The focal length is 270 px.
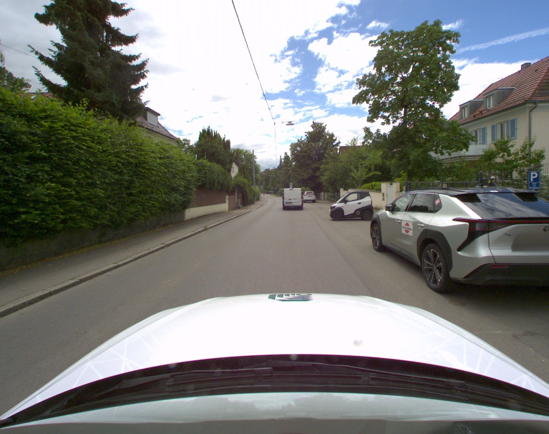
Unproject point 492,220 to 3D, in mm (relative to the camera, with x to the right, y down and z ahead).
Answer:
(2703, 43, 3206)

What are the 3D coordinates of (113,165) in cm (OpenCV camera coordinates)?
(-451, -146, 764)

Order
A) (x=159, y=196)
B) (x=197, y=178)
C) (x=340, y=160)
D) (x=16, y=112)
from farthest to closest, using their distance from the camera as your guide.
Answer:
1. (x=340, y=160)
2. (x=197, y=178)
3. (x=159, y=196)
4. (x=16, y=112)

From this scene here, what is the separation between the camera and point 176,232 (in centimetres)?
1106

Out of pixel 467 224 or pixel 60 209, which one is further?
pixel 60 209

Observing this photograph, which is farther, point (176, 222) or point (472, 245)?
point (176, 222)

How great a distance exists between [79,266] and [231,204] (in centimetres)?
1976

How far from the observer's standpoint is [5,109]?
494 centimetres

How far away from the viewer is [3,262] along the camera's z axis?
18.6ft

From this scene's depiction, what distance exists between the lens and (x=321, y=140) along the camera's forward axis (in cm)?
4954

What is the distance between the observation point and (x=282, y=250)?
720 centimetres

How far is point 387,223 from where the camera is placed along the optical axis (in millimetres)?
5906

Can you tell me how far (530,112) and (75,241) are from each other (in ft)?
79.9

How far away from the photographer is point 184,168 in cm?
1241

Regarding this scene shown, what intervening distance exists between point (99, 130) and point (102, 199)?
6.03 feet

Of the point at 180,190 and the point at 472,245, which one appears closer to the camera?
the point at 472,245

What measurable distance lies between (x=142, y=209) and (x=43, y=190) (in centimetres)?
381

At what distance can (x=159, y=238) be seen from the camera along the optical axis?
32.1 feet

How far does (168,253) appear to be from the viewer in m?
7.78

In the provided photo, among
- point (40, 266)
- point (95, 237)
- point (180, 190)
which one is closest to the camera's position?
point (40, 266)

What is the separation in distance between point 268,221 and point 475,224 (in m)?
11.6

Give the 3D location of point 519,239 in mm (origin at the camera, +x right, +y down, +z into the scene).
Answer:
(3103, 284, 3280)

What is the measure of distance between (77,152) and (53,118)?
0.82 m
